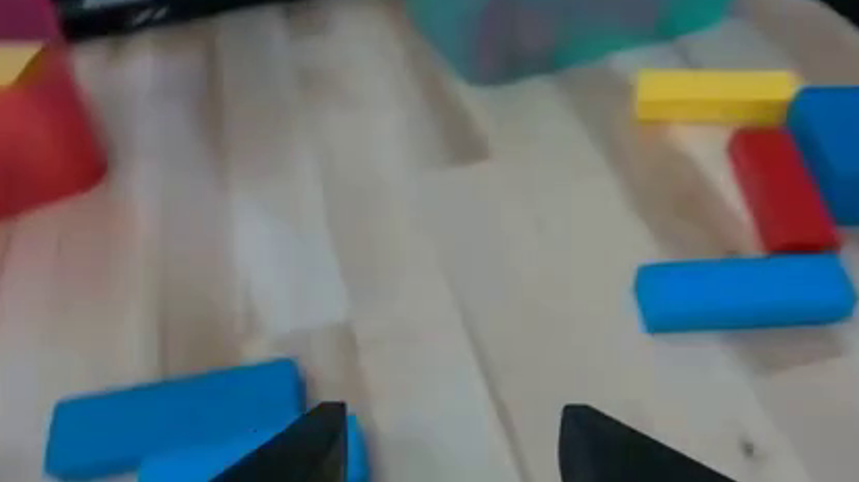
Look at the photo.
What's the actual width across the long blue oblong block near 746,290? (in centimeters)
2.6

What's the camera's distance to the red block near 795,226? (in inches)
10.5

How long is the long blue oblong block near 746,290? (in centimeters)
7.8

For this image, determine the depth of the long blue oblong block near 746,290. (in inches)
9.8

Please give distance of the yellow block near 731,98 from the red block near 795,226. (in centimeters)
9.2

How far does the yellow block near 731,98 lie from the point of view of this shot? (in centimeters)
32.5

